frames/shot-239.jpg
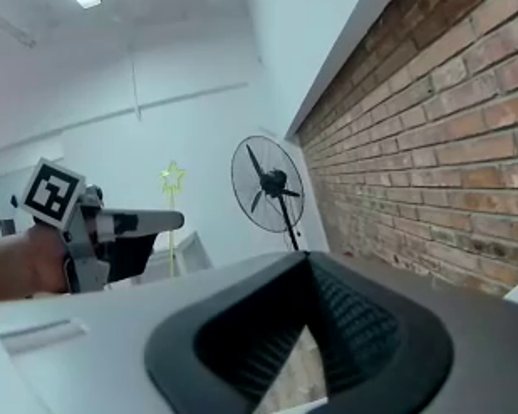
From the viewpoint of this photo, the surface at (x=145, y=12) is 2.2 meters away.
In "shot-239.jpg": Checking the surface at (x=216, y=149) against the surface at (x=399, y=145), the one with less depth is the surface at (x=399, y=145).
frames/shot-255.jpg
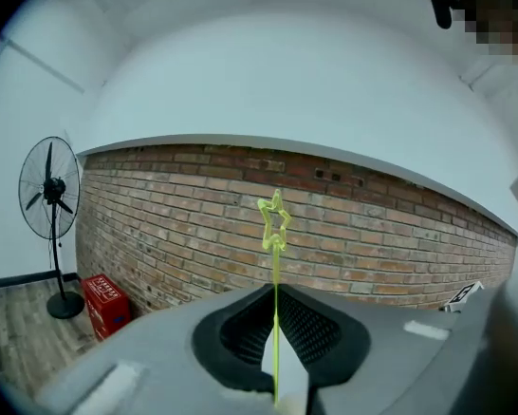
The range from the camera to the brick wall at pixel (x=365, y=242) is 0.5 meters.
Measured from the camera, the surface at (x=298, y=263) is 0.5 meters away.
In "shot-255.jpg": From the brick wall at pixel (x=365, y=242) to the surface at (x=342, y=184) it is 0.3 meters.
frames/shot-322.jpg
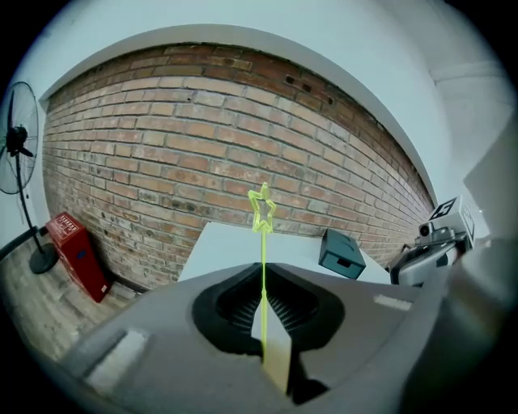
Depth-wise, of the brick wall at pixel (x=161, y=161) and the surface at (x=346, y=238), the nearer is the brick wall at pixel (x=161, y=161).
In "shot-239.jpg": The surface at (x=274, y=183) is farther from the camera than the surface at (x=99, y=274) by 1.7 meters.
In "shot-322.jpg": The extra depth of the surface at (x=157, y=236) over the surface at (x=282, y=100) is 0.1 meters.
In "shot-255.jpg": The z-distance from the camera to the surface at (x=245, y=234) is 0.6 meters.
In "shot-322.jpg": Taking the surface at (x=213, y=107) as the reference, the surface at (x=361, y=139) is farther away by 0.1 meters.
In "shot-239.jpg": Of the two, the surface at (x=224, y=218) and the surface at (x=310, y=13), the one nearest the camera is the surface at (x=310, y=13).
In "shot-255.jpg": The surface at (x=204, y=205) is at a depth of 0.7 meters.
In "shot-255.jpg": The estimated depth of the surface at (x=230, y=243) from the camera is 0.6 meters.
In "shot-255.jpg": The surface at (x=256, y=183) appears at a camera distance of 0.6 meters.
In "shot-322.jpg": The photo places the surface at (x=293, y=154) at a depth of 0.4 meters.
